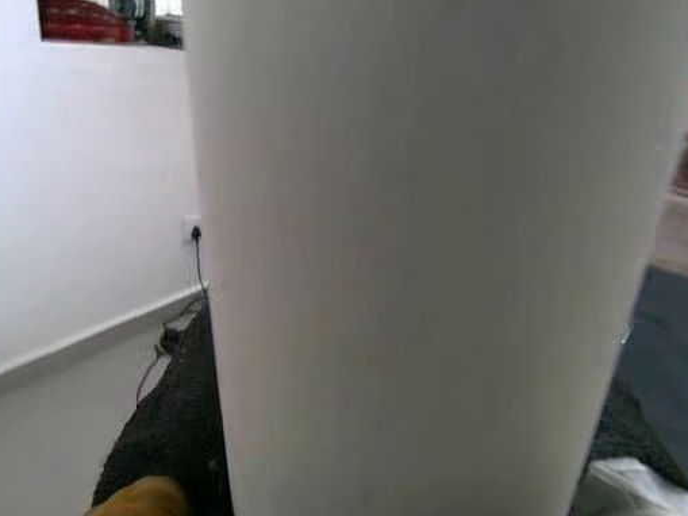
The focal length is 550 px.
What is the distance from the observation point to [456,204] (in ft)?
0.168

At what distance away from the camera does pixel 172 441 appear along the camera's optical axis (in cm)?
6.6

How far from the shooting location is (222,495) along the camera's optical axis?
0.216 ft

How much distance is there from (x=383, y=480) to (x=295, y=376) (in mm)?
16

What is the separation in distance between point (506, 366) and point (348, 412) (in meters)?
0.017

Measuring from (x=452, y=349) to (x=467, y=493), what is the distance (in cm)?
1.9

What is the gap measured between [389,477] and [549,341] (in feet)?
0.075

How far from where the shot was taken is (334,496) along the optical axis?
0.062 m

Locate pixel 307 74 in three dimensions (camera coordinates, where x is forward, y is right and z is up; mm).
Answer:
(50, -3, 17)

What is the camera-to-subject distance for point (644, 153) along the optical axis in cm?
5.2

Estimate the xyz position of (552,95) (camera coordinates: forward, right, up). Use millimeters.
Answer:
(50, 18, 14)

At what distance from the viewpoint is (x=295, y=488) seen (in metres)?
0.063

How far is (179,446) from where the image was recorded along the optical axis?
66 millimetres

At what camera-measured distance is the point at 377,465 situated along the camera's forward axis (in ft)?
0.197

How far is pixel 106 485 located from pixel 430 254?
0.049 m

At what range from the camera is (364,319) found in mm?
55

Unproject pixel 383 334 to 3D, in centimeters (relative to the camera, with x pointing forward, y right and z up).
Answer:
(5.5, 0.4, -0.8)
